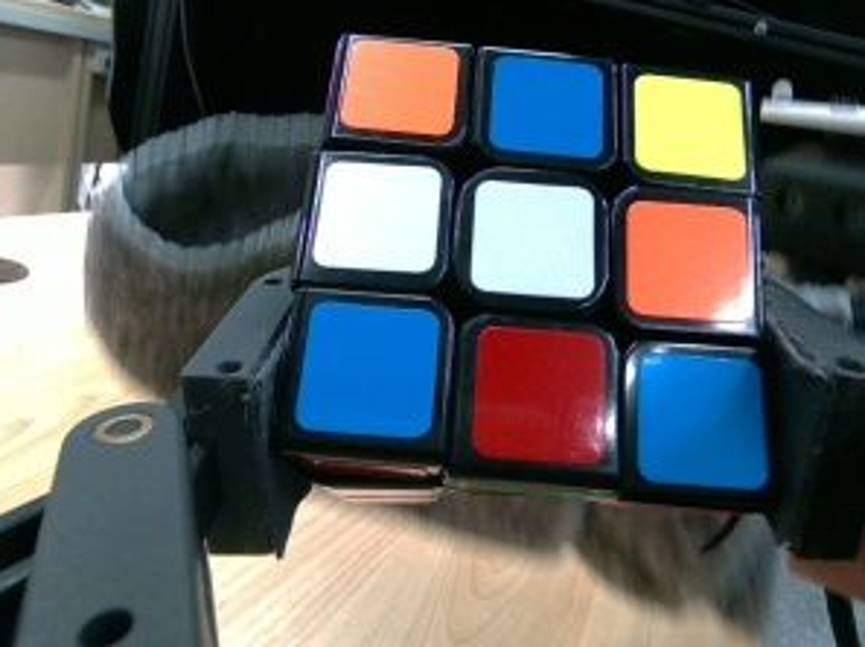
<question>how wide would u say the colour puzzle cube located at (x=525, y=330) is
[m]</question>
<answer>0.064 metres</answer>
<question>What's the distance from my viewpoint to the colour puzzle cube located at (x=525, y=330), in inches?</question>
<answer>3.4 inches</answer>
